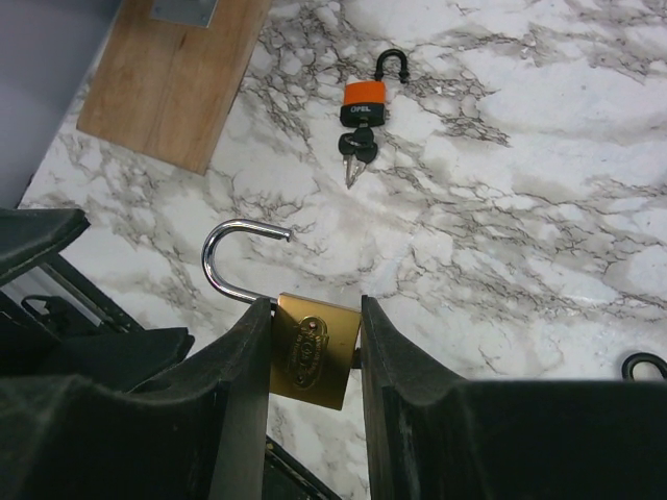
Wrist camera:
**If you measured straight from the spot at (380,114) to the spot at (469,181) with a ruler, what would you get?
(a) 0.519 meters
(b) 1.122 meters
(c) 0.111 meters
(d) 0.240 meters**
c

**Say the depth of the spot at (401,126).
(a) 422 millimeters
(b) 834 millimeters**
a

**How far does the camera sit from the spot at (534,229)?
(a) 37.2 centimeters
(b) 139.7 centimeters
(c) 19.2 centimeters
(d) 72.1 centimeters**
a

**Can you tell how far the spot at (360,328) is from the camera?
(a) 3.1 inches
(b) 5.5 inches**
b

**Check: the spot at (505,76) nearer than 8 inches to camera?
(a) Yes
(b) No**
b

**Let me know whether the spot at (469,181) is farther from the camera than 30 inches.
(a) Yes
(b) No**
b

